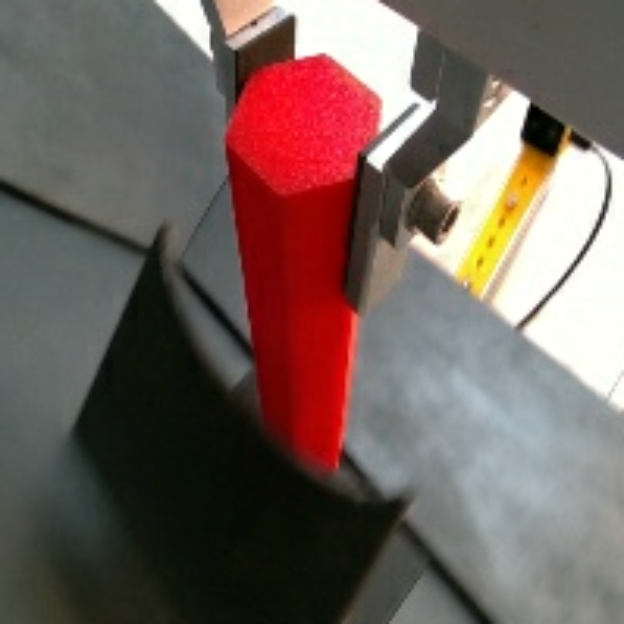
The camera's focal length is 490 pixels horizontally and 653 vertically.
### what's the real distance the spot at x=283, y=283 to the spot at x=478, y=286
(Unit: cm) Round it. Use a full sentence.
Measured point to point, the spot at x=283, y=283 and the spot at x=478, y=286 are 46 cm apart.

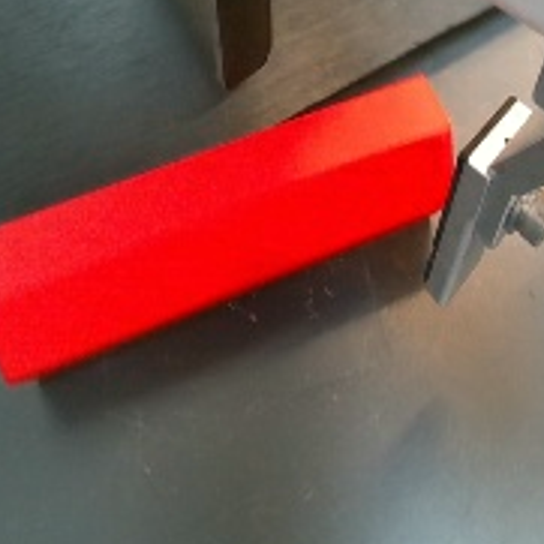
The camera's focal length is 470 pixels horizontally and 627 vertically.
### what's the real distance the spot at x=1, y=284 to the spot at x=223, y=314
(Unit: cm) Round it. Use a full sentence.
Measured point to point, the spot at x=1, y=284 and the spot at x=223, y=314 are 7 cm apart.

